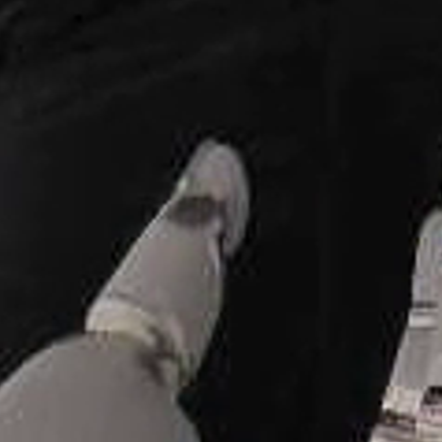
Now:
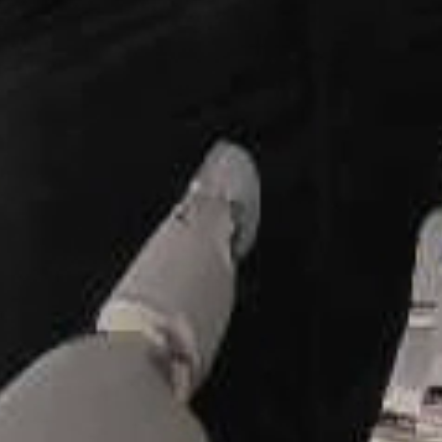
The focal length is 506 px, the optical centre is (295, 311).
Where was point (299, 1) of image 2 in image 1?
[314, 49]
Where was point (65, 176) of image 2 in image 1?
[77, 201]
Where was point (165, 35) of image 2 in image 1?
[182, 70]
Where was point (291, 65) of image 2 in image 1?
[304, 111]
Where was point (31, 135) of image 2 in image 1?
[46, 156]
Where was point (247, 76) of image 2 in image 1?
[260, 118]
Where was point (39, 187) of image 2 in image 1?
[51, 209]
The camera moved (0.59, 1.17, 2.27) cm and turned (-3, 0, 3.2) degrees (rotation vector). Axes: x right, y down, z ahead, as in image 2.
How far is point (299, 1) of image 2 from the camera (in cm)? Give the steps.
Same point in image 1: (314, 49)
Lens distortion: too large to triangulate
Estimated depth ≈ 94.6 cm
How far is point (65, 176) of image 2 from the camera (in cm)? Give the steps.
Same point in image 1: (77, 201)
Lens distortion: too large to triangulate
Estimated depth ≈ 105.4 cm
